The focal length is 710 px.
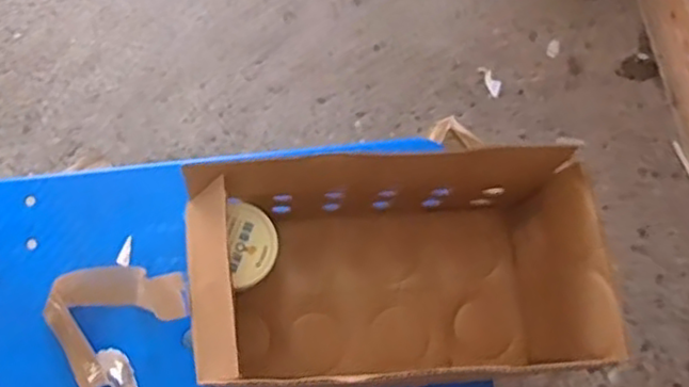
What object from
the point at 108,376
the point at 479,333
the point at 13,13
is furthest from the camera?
the point at 13,13

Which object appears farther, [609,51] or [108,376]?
[609,51]

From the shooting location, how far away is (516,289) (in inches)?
42.76

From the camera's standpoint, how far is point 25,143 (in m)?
1.28

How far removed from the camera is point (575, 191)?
3.027 feet

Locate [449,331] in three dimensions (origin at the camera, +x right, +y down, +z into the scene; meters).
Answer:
(0.151, 0.203, 1.072)

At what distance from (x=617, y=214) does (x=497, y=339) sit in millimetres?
436

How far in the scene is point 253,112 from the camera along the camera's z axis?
1352 mm

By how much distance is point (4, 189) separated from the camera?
1.04m

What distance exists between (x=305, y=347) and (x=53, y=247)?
0.41 meters

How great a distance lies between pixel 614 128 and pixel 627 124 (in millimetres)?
25

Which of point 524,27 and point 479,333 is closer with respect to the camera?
point 479,333

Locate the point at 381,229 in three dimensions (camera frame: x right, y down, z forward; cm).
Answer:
(5.2, 5.4, 106.9)

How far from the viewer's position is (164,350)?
1009mm

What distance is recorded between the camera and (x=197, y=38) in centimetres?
137.4

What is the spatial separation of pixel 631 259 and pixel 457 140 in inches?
14.66

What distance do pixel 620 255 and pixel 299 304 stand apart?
2.075 ft

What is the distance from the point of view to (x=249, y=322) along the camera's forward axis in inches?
41.09

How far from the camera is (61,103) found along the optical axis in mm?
1308

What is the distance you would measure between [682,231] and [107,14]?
3.773 ft

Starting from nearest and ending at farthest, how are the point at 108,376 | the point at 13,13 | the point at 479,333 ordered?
the point at 108,376, the point at 479,333, the point at 13,13

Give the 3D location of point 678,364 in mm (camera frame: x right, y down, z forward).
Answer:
(568, 295, 1315)

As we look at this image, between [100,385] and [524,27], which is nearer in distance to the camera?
[100,385]
